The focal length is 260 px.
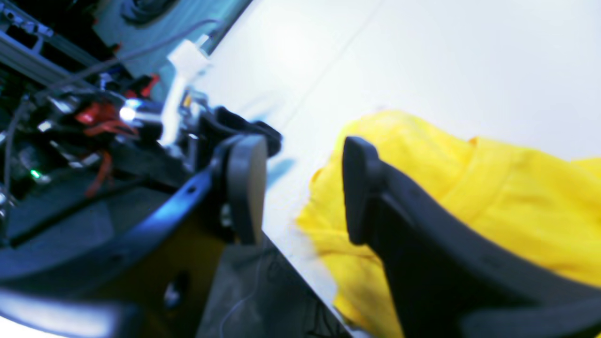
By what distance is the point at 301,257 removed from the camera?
26.9cm

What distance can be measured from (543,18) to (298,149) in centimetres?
25.4

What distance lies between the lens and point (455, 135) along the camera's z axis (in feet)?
0.74

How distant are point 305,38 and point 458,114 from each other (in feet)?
0.74

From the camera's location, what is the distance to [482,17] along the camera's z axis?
244mm

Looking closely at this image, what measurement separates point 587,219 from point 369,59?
23.3 cm

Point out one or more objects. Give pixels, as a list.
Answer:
- shirt (493, 188)

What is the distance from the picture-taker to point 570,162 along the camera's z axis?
0.598 feet

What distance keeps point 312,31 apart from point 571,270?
357 mm

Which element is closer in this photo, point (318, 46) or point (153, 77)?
point (318, 46)

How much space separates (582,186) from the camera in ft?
0.57

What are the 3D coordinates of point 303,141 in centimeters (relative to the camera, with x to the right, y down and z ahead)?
(0.3, -3.3, 30.8)

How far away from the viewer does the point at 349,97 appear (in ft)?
0.96

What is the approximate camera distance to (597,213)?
0.17 m

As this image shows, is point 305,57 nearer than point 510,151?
No

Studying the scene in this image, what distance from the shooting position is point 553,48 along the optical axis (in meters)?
0.21

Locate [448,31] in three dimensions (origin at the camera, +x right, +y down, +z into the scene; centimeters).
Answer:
(14.8, -13.8, 25.7)

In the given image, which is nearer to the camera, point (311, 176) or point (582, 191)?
point (582, 191)
